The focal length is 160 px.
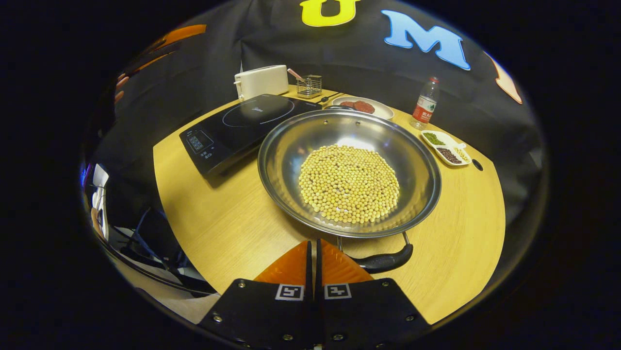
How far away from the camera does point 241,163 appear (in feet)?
0.939

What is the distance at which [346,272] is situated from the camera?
88 millimetres

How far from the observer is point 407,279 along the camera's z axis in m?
0.137

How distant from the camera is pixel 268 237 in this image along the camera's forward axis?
192 millimetres

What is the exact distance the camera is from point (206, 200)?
0.742 ft

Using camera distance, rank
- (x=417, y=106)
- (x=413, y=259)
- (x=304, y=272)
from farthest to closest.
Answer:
(x=417, y=106), (x=413, y=259), (x=304, y=272)

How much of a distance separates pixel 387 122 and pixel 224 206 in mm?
343

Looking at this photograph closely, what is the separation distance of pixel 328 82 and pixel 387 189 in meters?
0.673

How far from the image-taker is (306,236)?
0.196 meters

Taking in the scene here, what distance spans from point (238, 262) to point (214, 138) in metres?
0.265

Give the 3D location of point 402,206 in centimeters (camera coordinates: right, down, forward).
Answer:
(13.4, 4.6, 19.8)

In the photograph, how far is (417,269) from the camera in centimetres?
14.6

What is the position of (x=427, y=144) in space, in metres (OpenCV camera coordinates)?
(0.343, -0.116, 0.354)

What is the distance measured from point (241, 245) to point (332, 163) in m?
0.209

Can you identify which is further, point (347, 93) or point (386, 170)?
point (347, 93)

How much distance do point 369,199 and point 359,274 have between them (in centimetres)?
15.3

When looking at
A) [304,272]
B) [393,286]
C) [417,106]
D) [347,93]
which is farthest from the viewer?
[347,93]

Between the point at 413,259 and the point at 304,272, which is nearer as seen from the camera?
the point at 304,272

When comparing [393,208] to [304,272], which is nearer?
[304,272]

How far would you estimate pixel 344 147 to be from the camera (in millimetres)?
296

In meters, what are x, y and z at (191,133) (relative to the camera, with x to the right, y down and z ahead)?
(-0.292, -0.124, 0.283)

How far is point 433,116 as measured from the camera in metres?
0.426

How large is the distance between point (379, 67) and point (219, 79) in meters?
1.018
